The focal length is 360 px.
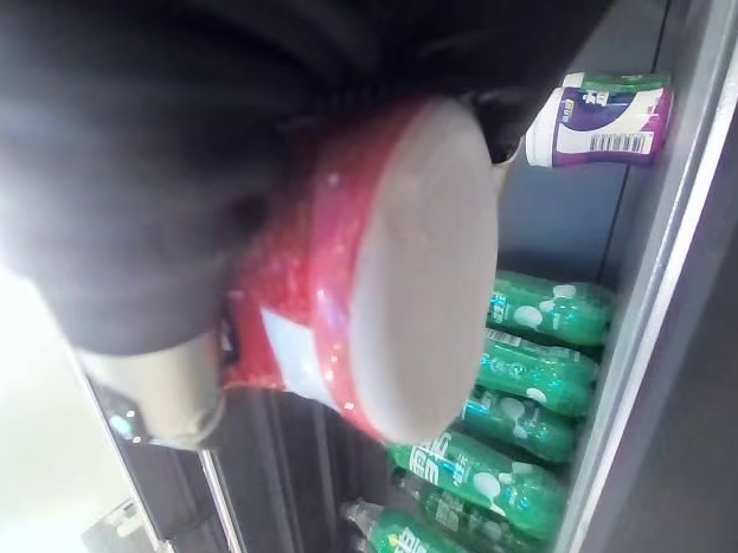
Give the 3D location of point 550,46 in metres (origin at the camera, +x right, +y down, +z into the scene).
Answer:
(0.032, -0.041, 0.066)

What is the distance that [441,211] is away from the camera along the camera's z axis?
0.226 feet

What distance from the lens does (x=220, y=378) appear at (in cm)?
7.3

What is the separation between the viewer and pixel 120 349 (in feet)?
0.20

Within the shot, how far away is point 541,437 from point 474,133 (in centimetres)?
34.2

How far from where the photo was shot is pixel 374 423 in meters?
0.07

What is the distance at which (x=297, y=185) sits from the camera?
0.204 ft

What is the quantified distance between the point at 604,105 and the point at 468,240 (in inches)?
10.28

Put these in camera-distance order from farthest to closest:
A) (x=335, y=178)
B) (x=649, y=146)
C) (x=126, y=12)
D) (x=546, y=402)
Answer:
1. (x=546, y=402)
2. (x=649, y=146)
3. (x=335, y=178)
4. (x=126, y=12)

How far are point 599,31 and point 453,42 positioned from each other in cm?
39.8

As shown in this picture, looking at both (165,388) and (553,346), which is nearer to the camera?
(165,388)

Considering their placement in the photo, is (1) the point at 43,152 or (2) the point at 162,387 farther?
(2) the point at 162,387

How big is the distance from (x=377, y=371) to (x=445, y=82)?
55 millimetres

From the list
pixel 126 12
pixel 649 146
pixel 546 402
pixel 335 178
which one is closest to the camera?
pixel 126 12

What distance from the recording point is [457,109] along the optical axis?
0.228ft

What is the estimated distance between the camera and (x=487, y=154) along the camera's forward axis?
82 millimetres

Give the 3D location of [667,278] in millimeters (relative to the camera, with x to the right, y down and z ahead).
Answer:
(150, 1, 184)

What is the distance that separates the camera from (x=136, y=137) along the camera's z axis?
0.04 metres

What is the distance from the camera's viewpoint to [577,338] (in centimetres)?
33.6

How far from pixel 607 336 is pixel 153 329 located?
0.37 metres

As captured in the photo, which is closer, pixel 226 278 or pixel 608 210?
pixel 226 278

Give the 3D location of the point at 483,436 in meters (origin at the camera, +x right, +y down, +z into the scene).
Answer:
(0.117, 0.163, 0.363)

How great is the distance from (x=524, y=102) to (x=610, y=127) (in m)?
0.24
